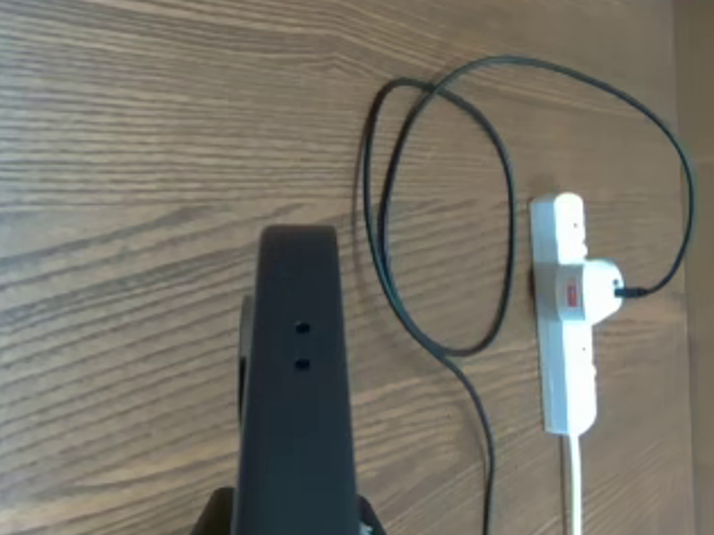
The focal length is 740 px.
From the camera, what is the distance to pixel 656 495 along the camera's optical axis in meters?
0.86

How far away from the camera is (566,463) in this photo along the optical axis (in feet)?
2.25

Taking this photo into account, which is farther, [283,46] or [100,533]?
[283,46]

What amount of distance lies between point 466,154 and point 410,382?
0.18m

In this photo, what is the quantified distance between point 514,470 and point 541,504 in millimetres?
63

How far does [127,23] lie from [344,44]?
15.8 cm

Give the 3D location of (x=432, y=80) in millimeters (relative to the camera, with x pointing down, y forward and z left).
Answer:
(-135, 532, -53)

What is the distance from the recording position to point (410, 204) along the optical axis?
507mm

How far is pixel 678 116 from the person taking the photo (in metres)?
0.94

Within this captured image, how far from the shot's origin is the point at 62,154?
1.025ft

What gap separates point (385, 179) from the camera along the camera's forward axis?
19.17 inches

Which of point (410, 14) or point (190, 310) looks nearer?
point (190, 310)

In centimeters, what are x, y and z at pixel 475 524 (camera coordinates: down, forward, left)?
(19.7, 56.8, -8.9)

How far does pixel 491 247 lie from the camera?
589mm

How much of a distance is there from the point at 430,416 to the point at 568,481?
23.7 centimetres

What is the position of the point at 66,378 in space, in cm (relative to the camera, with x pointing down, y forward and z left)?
(4.8, 31.1, 12.7)

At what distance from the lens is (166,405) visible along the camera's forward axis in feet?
1.15

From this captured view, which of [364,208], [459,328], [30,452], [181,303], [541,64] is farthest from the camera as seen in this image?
[541,64]

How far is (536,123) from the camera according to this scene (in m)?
0.65

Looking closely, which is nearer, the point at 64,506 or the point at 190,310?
the point at 64,506

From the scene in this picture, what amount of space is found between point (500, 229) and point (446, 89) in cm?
12.5

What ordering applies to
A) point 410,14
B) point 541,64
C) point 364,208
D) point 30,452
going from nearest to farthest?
point 30,452 → point 364,208 → point 410,14 → point 541,64

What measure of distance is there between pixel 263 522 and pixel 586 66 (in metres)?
0.74
